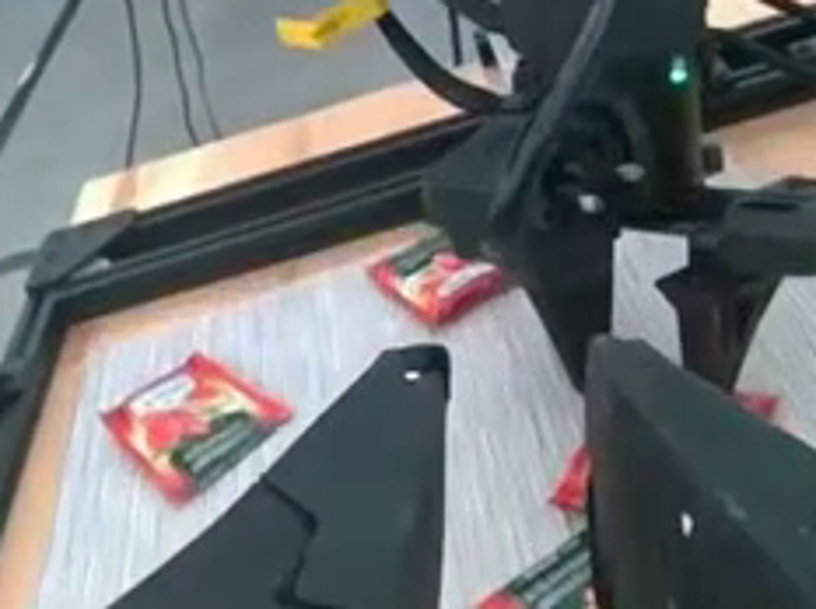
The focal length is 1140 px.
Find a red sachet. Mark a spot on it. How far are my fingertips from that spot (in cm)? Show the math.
Where the fingertips would meet: at (503, 371), depth ≈ 11.0 cm
Red sachet: at (197, 418), depth ≈ 52.8 cm
Ahead = object depth - fingertip depth = 52.8 - 11.0 = 41.8 cm
Right of the fingertips ≈ -10.3 cm
Down from the fingertips ≈ 9.5 cm
Total distance = √(ahead² + right² + down²) = √(41.8² + (-10.3)² + 9.5²) = 44.1 cm
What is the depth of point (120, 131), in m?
3.111
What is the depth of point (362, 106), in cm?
75.4
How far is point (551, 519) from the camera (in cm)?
41.7
